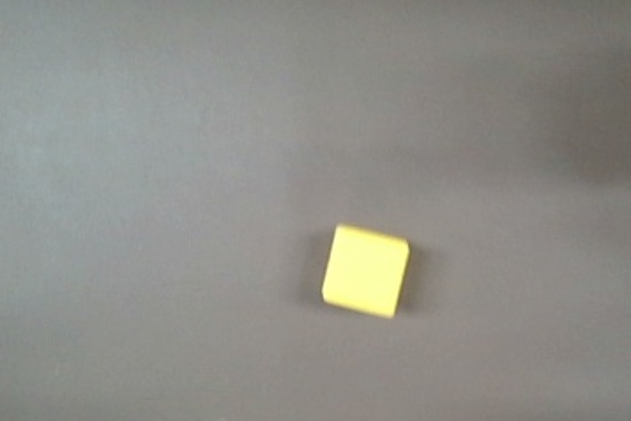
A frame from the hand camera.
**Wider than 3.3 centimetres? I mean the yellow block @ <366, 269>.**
yes

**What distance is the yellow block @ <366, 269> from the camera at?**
approx. 45.9 centimetres

